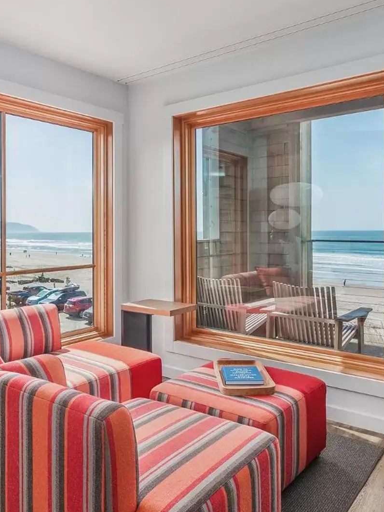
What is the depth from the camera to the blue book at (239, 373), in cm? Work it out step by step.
Opposite edges: (221, 375), (262, 375)
Real span across the line of sight: about 22.6 cm
Span in pixels = 262 - 221 = 41 px
Focal length: about 450 px
Depth = focal length * real span / span in pixels = 450 * 22.6 / 41 = 248.0 cm
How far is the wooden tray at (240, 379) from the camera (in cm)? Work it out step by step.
Opposite edges: (217, 382), (274, 382)
Real span across the line of sight: about 28.6 cm
Span in pixels = 274 - 217 = 57 px
Depth = focal length * real span / span in pixels = 450 * 28.6 / 57 = 225.8 cm
